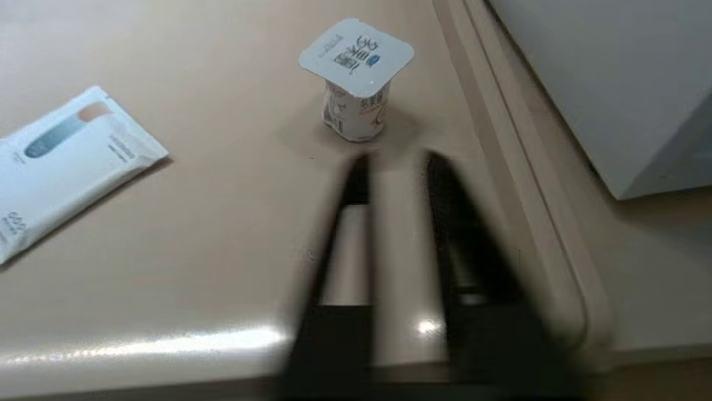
Find the distance between the cup near (357, 80) and the camera. ~29.9 centimeters.
If I'm looking through this camera, how far away is the spot at (501, 129)? ~32.4 centimeters.
Find how much deeper the spot at (61, 8) is than the spot at (653, 132) in this image. ~16.9 centimeters.
